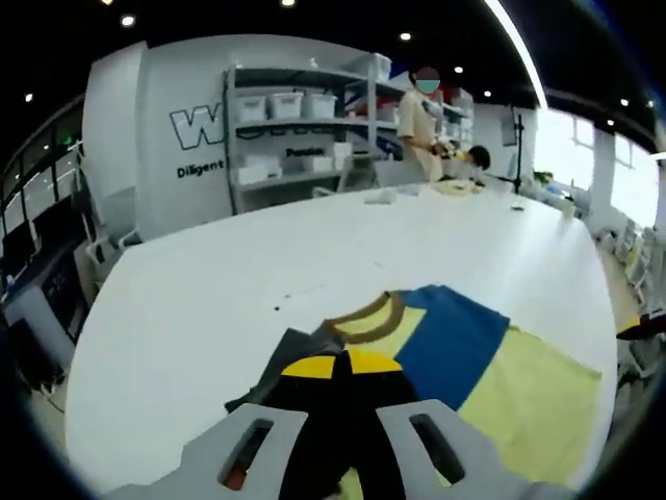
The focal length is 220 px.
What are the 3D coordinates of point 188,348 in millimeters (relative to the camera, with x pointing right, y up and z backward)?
(-221, -147, -250)

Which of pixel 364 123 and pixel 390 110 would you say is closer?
pixel 364 123

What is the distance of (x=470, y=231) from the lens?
2.021 feet

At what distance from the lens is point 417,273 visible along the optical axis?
424 millimetres

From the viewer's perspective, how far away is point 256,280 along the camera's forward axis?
1.361ft

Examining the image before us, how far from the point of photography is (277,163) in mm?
2051

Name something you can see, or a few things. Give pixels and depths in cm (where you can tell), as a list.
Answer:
- brown collar (366,313): 32.4 cm
- standing person (421,130): 128.2 cm
- dark grey sleeve (286,359)

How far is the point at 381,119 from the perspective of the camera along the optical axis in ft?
8.502

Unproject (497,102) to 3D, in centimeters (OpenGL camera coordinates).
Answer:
(399.7, 366.0, -348.6)

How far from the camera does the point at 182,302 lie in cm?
34.1

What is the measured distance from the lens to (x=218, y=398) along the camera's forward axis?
7.43 inches

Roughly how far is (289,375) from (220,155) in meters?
2.507

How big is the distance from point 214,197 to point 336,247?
2126mm

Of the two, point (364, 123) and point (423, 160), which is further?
point (364, 123)

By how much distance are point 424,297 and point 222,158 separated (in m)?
2.409

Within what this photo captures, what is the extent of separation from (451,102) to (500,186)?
370.0 centimetres

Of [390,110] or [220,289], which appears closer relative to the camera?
[220,289]

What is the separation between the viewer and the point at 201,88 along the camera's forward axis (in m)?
1.536
